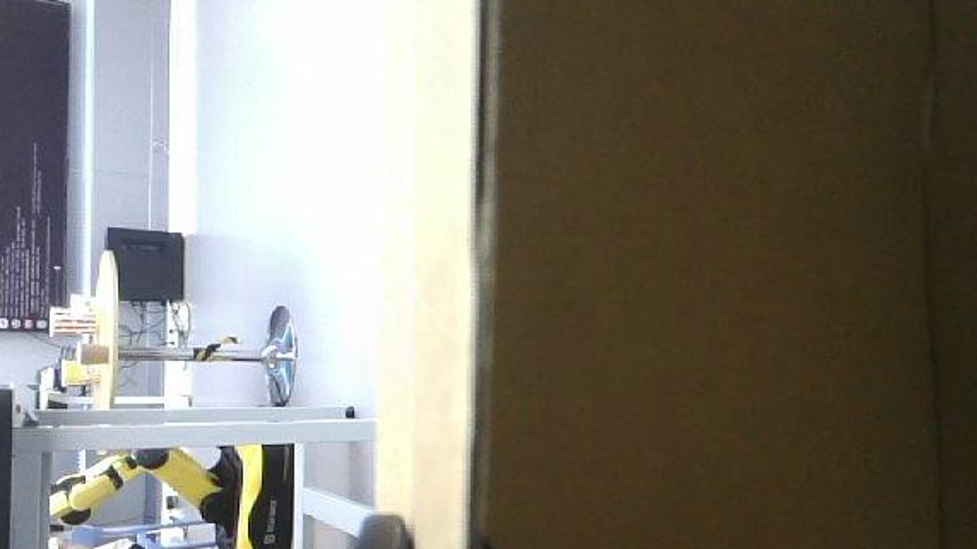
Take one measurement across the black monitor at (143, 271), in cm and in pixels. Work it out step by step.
Physical size ≈ 43.0 cm
Opposite edges: (143, 299), (145, 231)
Apparent size = √((145 − 143)² + (299 − 231)²) = 68 px
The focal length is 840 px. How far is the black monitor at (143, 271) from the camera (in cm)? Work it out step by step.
Distance from the camera = focal length × physical size / apparent size = 840 × 43.0 / 68 = 531.2 cm
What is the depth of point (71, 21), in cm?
513.6
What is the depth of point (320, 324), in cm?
335.6
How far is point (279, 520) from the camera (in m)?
3.54
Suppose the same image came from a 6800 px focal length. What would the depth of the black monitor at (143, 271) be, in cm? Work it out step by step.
Distance from the camera = focal length × physical size / apparent size = 6800 × 43.0 / 68 = 4300.0 cm
